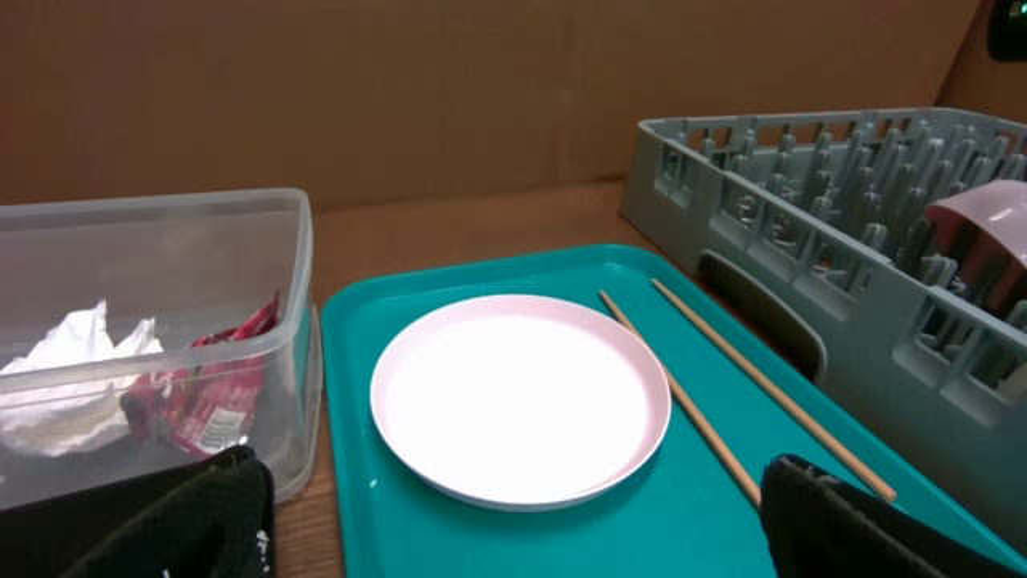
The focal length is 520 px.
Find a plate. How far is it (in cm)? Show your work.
Pixel: (522, 394)
Opposite edges: (371, 402), (669, 402)
Span in the image = 669 − 371 = 298 px
Real span ≈ 18.3 cm
Distance = focal length × real span / span in the image = 520 × 18.3 / 298 = 31.9 cm
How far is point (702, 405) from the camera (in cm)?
34.7
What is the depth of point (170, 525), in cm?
7.0
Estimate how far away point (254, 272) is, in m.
0.381
